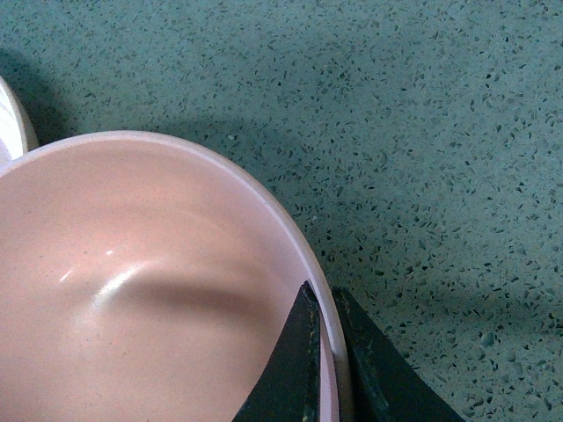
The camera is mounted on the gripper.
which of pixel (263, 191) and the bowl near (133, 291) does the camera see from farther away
the bowl near (133, 291)

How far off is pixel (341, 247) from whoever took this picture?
roughly 14.0 centimeters

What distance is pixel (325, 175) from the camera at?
roughly 14.9 centimeters

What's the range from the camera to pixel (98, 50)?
roughly 19.4 centimeters

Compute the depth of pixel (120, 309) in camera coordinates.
roughly 13.7 centimeters

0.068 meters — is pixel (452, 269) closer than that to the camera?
no

